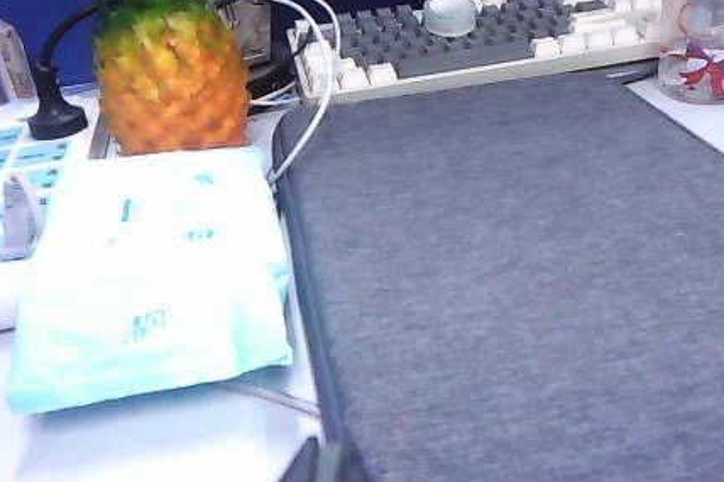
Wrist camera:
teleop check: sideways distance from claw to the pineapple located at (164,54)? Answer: For the pineapple located at (164,54): 14.9 cm to the left.
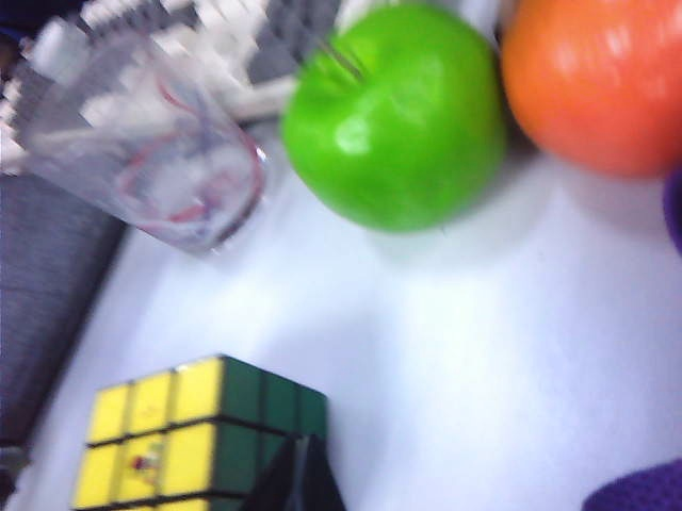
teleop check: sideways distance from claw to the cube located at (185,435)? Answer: For the cube located at (185,435): 3.7 cm to the left.
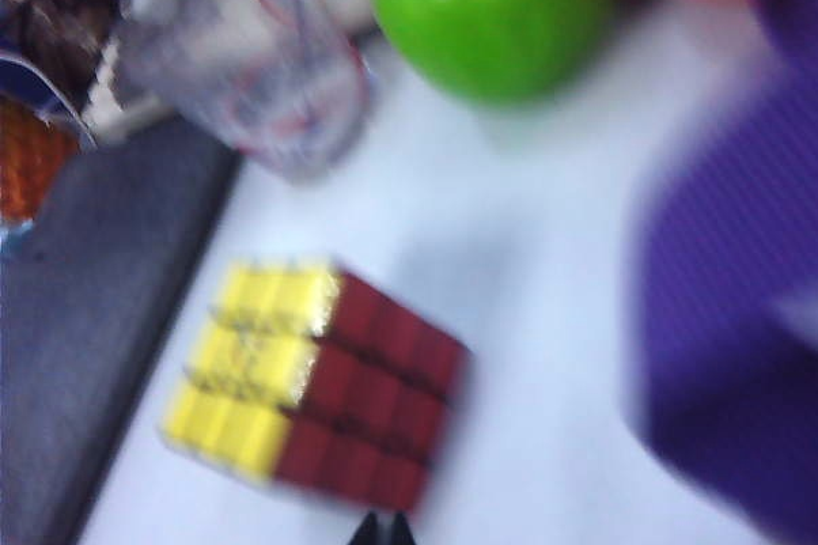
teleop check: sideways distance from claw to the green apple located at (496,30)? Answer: For the green apple located at (496,30): 2.2 cm to the right.
